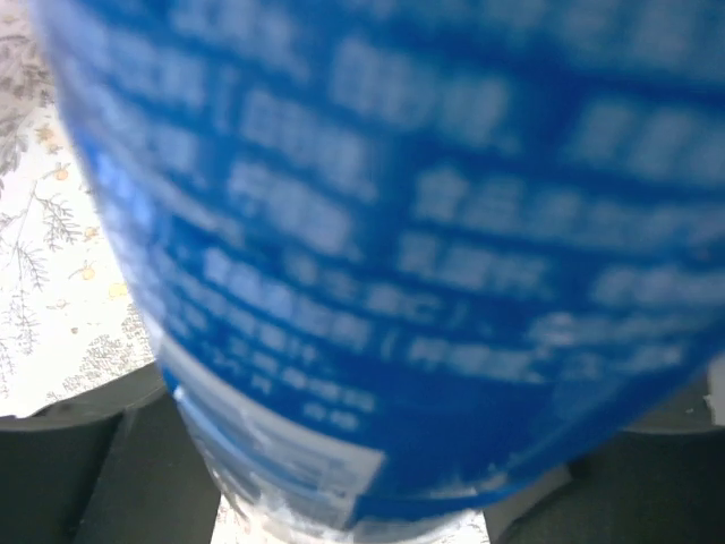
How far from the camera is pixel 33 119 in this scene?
35.7 cm

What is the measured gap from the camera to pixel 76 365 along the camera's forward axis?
29.7cm

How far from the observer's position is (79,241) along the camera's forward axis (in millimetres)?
326

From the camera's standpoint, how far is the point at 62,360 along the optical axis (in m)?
0.297

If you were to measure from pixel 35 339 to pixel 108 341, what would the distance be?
0.048m

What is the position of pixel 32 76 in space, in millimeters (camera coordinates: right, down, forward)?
(-271, -168, 371)

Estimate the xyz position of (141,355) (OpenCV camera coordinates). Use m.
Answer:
(-0.146, 0.054, 0.304)

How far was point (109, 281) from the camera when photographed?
0.318 metres

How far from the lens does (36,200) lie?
334 millimetres

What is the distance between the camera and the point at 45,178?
13.41 inches

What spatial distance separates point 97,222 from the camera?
1.092ft

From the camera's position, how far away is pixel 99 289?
0.315m

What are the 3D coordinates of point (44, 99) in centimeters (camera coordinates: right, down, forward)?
(-25.6, -14.7, 36.4)
